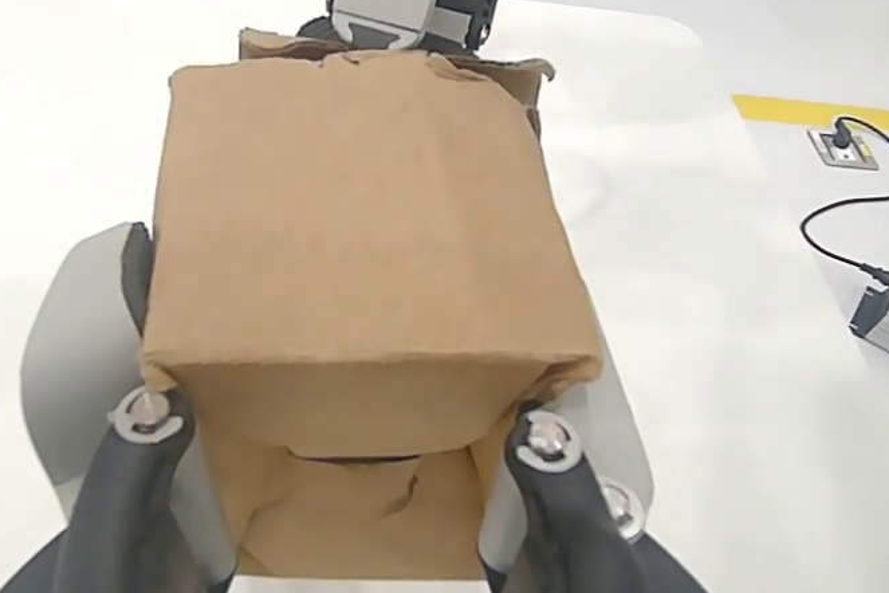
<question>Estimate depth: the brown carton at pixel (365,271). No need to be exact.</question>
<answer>Depth: 10 centimetres.</answer>
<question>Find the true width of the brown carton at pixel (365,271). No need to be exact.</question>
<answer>roughly 7 centimetres</answer>
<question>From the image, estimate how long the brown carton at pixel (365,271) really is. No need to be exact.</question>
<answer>Somewhere around 10 centimetres.</answer>
